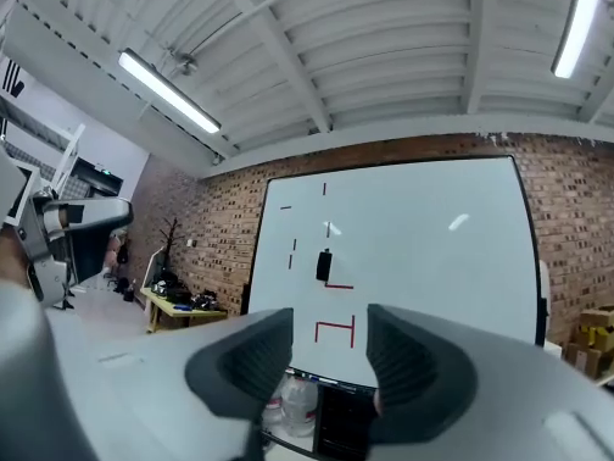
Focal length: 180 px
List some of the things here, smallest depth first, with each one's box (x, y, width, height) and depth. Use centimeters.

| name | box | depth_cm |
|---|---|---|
| white whiteboard | [249, 157, 289, 230] | 57.3 |
| black whiteboard eraser | [316, 249, 17, 34] | 72.3 |

